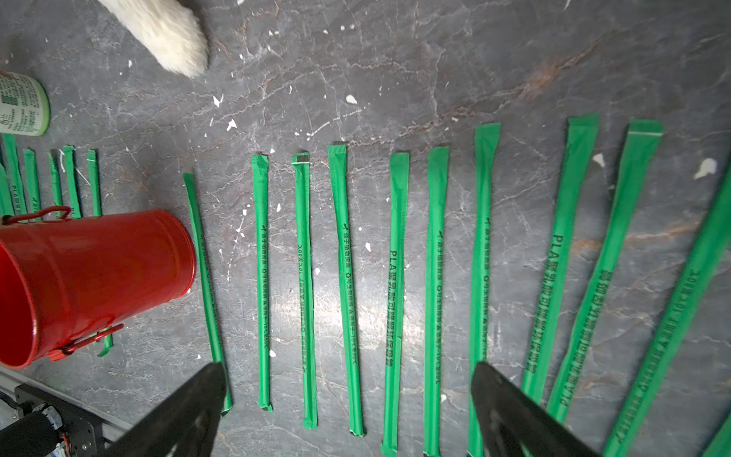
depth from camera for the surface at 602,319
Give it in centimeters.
16 cm from the camera.
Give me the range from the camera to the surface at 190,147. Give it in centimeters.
It's about 24 cm away.
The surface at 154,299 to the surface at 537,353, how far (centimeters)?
Just about 31 cm.
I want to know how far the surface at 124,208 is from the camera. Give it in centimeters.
It's roughly 28 cm from the lens.
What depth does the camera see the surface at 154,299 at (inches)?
It's about 9 in away.
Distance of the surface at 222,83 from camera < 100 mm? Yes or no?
No.
